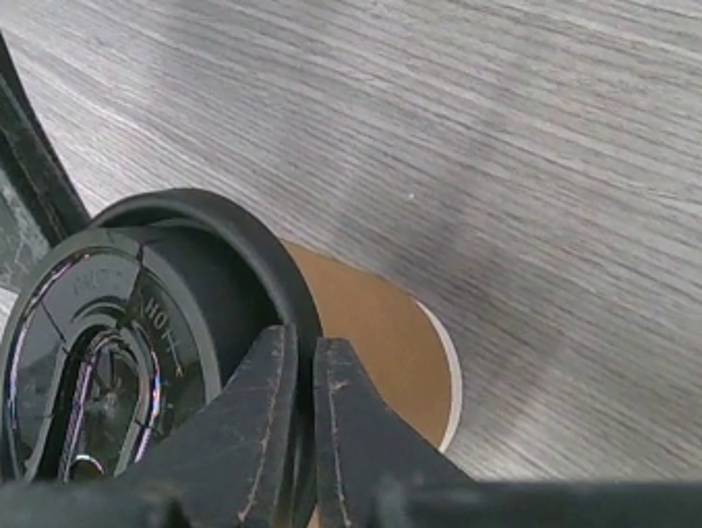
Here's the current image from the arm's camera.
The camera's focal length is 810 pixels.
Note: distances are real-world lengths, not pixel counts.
Query: For the log: distance between pixel x=272, y=156 and pixel x=216, y=170? Reply in plain English.
Result: Roughly 1.0 inches.
Query: closer one? pixel x=651, y=324 / pixel x=442, y=237
Reply in plain English.
Result: It looks like pixel x=651, y=324 is nearer.
Query: What's the z-distance of pixel x=272, y=156 from the camera? Reply in plain English.
Result: Roughly 11.0 inches from the viewpoint.
